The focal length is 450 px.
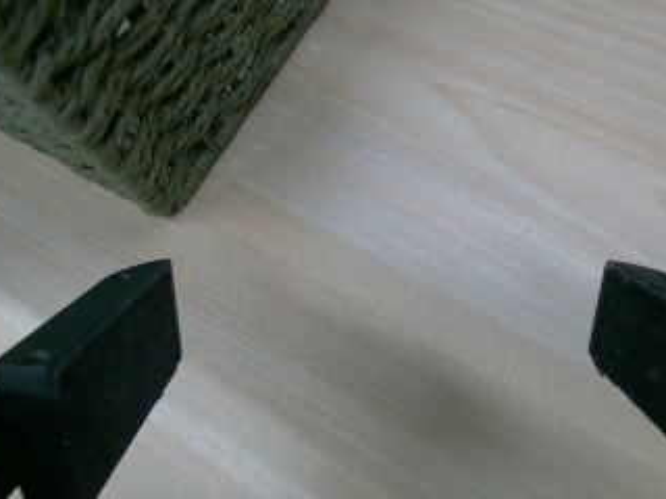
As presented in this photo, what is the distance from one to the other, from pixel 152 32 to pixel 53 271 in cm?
9.4

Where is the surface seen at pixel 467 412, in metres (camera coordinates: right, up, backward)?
(0.040, -0.049, -0.134)

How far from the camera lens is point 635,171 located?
151 mm

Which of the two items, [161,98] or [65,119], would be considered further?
[161,98]

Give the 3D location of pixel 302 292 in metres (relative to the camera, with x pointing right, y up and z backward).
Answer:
(-0.010, -0.014, -0.150)

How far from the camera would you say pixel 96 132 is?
11.3 centimetres

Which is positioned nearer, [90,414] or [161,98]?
[90,414]

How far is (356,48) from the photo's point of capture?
0.175 meters

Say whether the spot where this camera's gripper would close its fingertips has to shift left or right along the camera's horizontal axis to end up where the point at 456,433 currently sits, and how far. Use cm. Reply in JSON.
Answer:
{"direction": "right", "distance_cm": 2.5}

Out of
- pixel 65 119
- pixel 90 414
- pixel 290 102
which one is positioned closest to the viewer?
pixel 90 414

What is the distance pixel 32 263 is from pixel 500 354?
0.162 meters

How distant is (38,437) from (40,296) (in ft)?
0.386

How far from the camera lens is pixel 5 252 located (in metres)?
0.164

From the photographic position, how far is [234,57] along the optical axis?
0.147 m

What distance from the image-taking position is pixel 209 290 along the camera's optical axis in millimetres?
153

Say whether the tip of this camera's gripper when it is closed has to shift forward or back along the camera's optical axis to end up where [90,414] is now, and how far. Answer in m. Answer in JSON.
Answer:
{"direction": "back", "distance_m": 0.048}

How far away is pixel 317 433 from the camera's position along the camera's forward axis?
13.7cm

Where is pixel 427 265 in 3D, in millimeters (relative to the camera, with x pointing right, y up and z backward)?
(31, -5, -148)

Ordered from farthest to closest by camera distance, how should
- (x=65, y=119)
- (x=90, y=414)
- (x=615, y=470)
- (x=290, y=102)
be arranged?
1. (x=290, y=102)
2. (x=615, y=470)
3. (x=65, y=119)
4. (x=90, y=414)

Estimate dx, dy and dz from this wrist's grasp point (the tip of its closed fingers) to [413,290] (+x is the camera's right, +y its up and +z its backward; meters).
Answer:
(0.014, -0.007, -0.034)

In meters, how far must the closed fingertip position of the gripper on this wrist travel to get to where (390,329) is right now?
0.037

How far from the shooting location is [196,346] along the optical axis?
148 mm

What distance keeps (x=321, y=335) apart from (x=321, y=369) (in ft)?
0.034

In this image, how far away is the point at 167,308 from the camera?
3.34 inches
